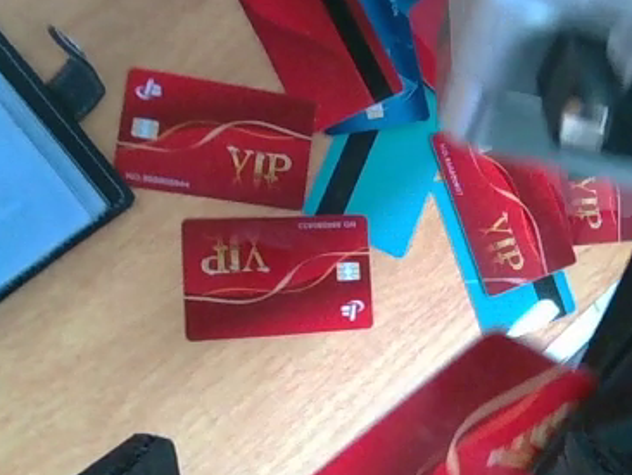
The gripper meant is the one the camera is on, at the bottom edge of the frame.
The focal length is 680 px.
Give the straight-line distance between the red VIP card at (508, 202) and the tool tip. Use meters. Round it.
0.26m
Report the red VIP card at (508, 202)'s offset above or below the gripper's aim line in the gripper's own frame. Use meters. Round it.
0.06m down
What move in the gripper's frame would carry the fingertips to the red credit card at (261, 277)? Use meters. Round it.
0.05m to the left, then 0.08m down, then 0.19m forward
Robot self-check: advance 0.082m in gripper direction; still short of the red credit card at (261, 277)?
Yes
